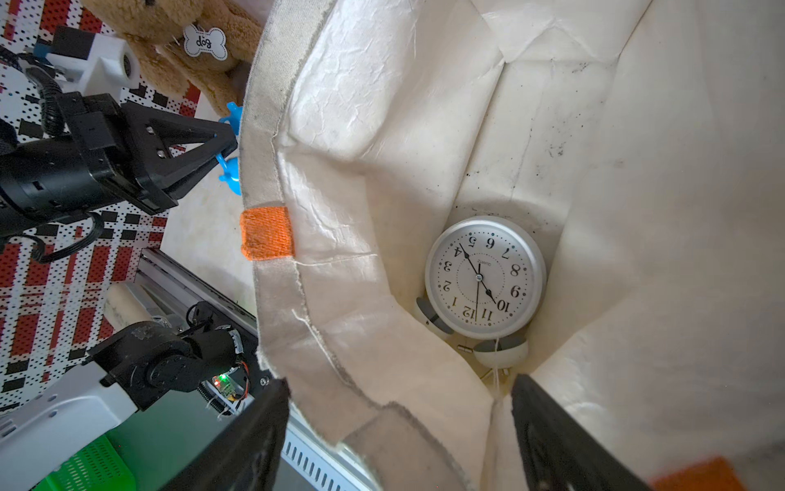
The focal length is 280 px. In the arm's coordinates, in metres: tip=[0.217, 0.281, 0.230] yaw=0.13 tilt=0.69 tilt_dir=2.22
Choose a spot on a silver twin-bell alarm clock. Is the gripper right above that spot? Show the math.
Silver twin-bell alarm clock: at (485, 276)
Where the gripper would land: (467, 324)
Gap right in the image ≈ 0.015 m
Gap up in the image ≈ 0.041 m
Image right, in the arm's axes = (cos(yaw), sin(yaw)) = (cos(0.13), sin(0.13)) = (0.992, 0.130)
Image up, in the arm's axes = (-sin(yaw), cos(yaw)) = (-0.130, 0.992)
Move = gap right × image right + gap up × image up = 0.015 × (0.992, 0.130) + 0.041 × (-0.130, 0.992) = (0.010, 0.043) m
New position = tip + move = (0.217, 0.281) + (0.010, 0.043) = (0.227, 0.324) m
Length of the move = √(0.010² + 0.043²) = 0.044 m
Lined up (within 0.02 m)? 0.044 ≥ 0.02, so no
